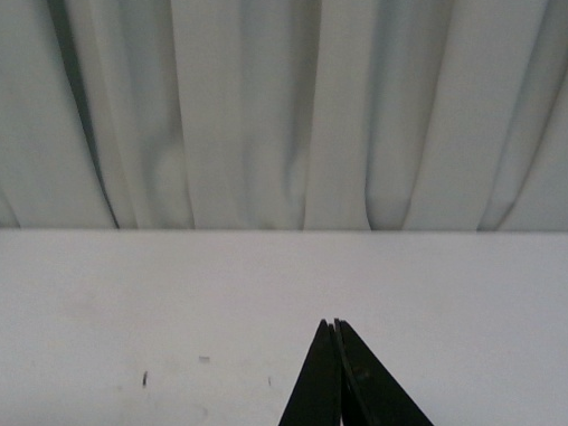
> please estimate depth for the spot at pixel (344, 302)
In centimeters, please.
Roughly 47.3 centimeters.
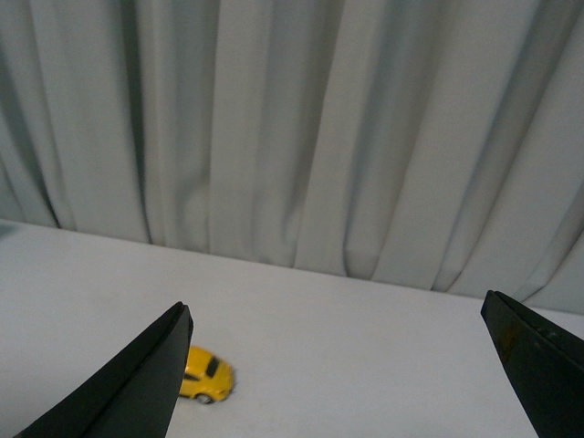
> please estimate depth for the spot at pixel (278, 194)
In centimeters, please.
Roughly 52.6 centimeters.
